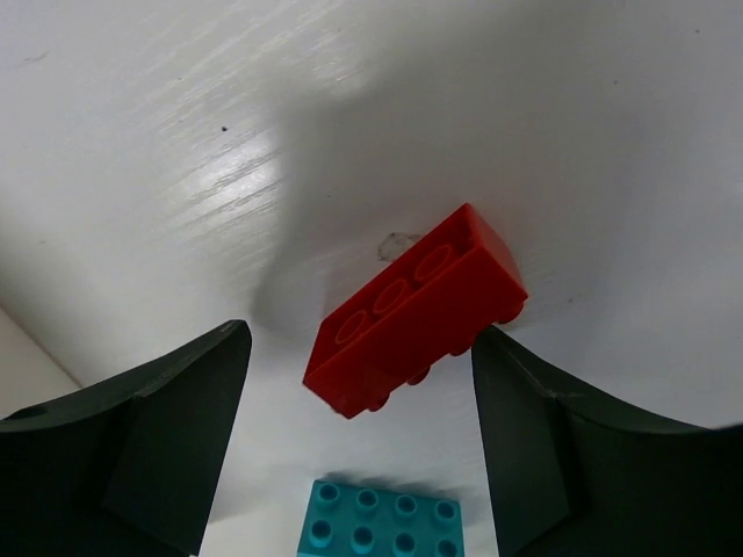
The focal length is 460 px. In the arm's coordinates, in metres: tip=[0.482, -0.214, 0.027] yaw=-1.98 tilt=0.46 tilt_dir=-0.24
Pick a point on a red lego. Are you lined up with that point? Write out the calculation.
Red lego: at (422, 312)
Going straight down, the gripper lands at: (352, 333)
Gap right in the picture: about 0.021 m
Gap up in the picture: about 0.023 m
Picture right, in the arm's axes = (cos(yaw), sin(yaw)) = (cos(-1.98), sin(-1.98)) = (-0.398, -0.917)
Picture up, in the arm's axes = (-sin(yaw), cos(yaw)) = (0.917, -0.398)
Move = gap right * picture right + gap up * picture up = 0.021 * (-0.398, -0.917) + 0.023 * (0.917, -0.398) = (0.013, -0.028) m
Goal = tip + move = (0.482, -0.214) + (0.013, -0.028) = (0.495, -0.242) m
Length of the move = sqrt(0.013^2 + (-0.028)^2) = 0.031 m
Lined up (within 0.02 m)? 0.031 >= 0.02, so no
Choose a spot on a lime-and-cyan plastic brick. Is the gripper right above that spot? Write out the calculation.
Lime-and-cyan plastic brick: at (352, 521)
Going straight down, the gripper lands at: (352, 333)
Gap right in the picture: about 0.000 m
Gap up in the picture: about -0.082 m
Picture right, in the arm's axes = (cos(yaw), sin(yaw)) = (cos(-1.98), sin(-1.98)) = (-0.398, -0.917)
Picture up, in the arm's axes = (-sin(yaw), cos(yaw)) = (0.917, -0.398)
Move = gap right * picture right + gap up * picture up = 0.000 * (-0.398, -0.917) + (-0.082) * (0.917, -0.398) = (-0.075, 0.033) m
Goal = tip + move = (0.482, -0.214) + (-0.075, 0.033) = (0.407, -0.181) m
Length of the move = sqrt((-0.075)^2 + 0.033^2) = 0.082 m
Lined up (within 0.02 m)? 0.082 >= 0.02, so no
